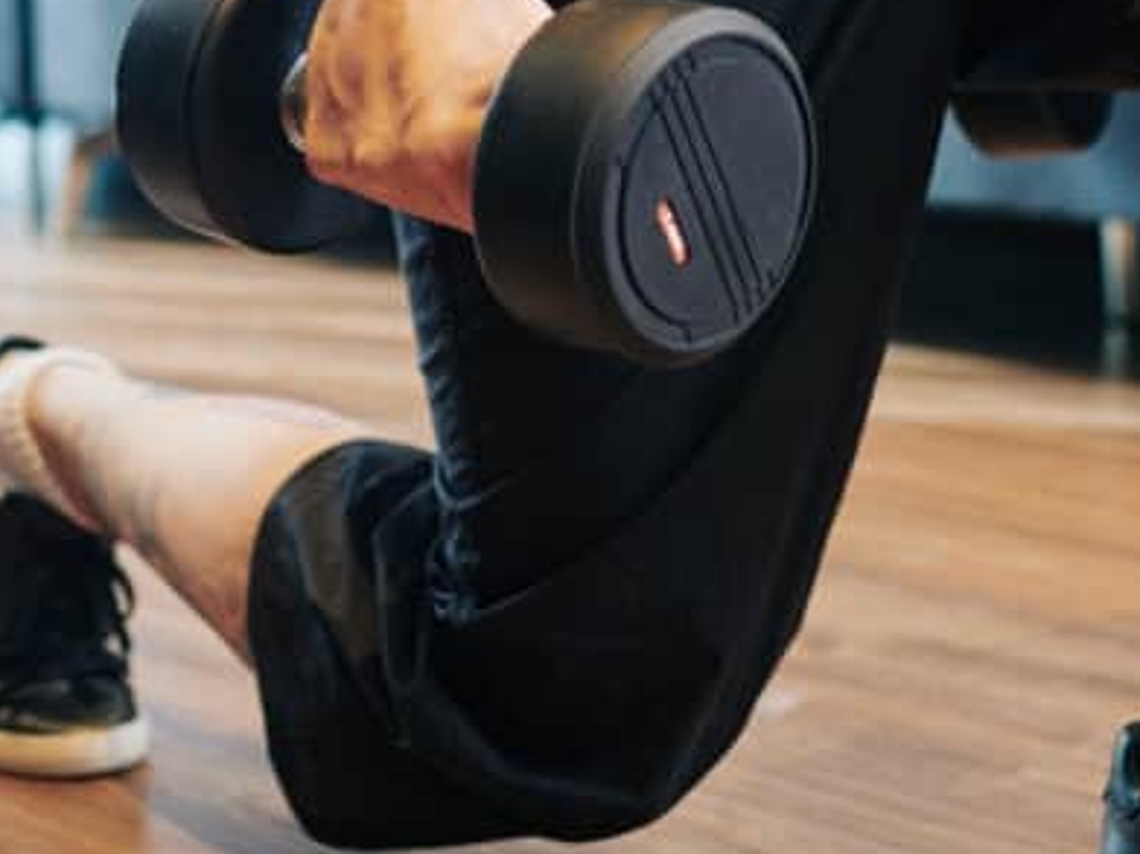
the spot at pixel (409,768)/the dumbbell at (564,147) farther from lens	The spot at pixel (409,768).
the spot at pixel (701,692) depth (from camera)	1.68 m.
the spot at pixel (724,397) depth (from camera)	1.67 m.
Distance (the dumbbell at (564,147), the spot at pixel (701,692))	0.35 m.
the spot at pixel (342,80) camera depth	1.56 m.
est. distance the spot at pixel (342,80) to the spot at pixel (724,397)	0.23 m.
